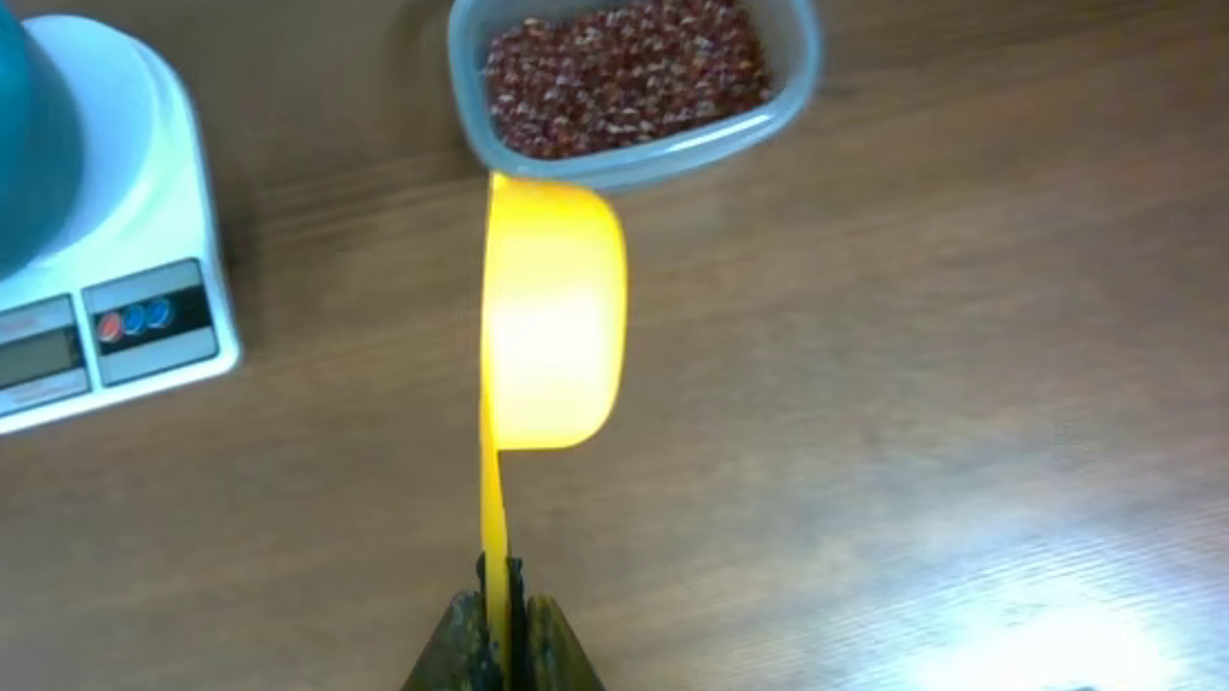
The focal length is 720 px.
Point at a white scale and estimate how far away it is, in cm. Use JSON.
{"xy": [100, 331], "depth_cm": 38.7}
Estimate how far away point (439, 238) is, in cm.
39.7
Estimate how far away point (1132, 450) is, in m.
0.345
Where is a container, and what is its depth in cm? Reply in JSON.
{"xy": [483, 16], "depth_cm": 34.6}
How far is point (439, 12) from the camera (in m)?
0.421
